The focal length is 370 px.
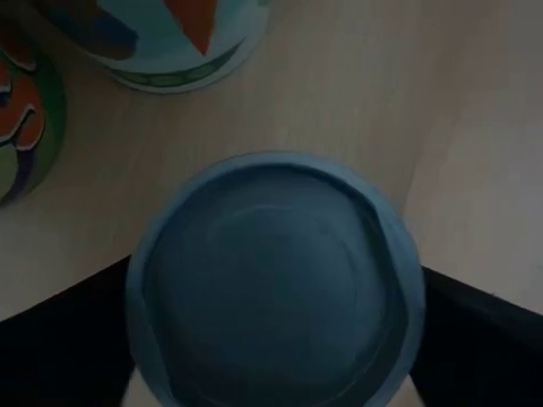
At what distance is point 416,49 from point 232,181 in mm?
122

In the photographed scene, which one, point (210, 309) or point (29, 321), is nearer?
point (29, 321)

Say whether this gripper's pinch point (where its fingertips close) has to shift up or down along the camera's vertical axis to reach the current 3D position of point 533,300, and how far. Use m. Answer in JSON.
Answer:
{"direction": "down", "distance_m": 0.023}

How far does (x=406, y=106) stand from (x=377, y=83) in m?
0.055

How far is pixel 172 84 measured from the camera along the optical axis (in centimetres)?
9.6

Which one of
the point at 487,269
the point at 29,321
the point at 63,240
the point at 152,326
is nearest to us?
the point at 29,321

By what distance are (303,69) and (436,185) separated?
8.7cm

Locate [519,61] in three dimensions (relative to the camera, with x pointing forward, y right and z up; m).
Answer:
(0.167, 0.107, 0.061)

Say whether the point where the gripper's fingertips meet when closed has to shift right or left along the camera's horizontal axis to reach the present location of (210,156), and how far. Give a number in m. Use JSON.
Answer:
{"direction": "left", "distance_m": 0.019}

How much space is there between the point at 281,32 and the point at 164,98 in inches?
1.57

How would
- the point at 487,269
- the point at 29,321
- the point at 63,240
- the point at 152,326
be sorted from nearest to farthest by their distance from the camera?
1. the point at 29,321
2. the point at 152,326
3. the point at 63,240
4. the point at 487,269

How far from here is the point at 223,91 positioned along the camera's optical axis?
10.8cm

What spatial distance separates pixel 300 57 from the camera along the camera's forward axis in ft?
0.361

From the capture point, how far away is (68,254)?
0.103m

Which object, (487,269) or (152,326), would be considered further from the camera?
(487,269)

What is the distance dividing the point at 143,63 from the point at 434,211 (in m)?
0.134

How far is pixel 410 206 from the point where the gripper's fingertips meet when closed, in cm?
8.1

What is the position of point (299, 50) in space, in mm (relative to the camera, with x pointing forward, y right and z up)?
(110, 8, 45)

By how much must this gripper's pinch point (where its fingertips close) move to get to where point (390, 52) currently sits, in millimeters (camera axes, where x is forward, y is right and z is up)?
(4, 35, 65)

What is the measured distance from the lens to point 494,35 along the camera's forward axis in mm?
165

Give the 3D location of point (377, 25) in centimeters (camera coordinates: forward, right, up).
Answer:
(11.3, 3.1, 5.3)

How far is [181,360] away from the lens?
0.083m

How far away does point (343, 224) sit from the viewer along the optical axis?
8.6cm

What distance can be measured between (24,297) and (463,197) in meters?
0.171

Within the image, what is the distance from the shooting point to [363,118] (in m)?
0.113

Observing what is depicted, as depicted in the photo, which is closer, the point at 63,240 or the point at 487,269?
the point at 63,240

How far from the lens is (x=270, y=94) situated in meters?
0.109
